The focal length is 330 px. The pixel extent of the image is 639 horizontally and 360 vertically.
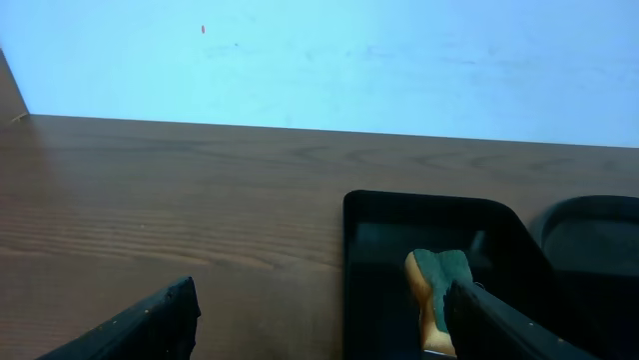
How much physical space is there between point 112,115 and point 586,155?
87.9cm

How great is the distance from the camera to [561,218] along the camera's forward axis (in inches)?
15.44

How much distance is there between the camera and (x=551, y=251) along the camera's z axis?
13.84 inches

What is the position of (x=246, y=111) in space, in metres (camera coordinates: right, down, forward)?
(-0.140, -0.127, 0.594)

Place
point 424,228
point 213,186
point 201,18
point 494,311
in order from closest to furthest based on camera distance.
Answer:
point 494,311, point 424,228, point 213,186, point 201,18

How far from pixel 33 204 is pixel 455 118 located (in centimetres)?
64.4

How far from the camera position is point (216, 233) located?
356 millimetres

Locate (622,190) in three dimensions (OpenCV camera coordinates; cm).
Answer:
(44.8, 1.4, 47.9)

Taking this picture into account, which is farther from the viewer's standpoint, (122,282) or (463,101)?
(463,101)

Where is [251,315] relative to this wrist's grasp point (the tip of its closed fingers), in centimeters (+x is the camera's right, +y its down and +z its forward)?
(-5.9, 8.0, 17.7)

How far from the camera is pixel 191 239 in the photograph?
346mm

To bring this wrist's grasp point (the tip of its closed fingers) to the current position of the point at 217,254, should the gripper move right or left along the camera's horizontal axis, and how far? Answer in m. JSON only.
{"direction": "left", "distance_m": 0.106}

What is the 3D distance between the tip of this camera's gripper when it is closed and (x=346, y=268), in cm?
22.2

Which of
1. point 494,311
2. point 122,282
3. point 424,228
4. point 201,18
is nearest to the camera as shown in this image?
point 494,311

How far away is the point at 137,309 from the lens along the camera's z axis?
7.1 centimetres

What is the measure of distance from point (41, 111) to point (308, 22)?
1.747 feet

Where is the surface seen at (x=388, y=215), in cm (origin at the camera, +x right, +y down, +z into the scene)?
(7.6, 4.0, 37.2)

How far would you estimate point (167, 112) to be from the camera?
1.964ft

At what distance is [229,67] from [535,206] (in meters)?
0.514

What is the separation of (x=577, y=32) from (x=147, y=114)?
2.471 ft

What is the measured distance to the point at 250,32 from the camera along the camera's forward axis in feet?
1.709

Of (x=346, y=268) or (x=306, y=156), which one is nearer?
(x=346, y=268)

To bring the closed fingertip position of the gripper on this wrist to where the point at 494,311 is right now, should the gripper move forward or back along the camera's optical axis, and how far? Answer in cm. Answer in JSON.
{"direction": "back", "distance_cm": 2.3}

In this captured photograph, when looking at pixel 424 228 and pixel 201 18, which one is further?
pixel 201 18

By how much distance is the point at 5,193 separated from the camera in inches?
15.63

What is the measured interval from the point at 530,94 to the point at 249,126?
511mm

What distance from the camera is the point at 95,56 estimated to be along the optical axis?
1.800 feet
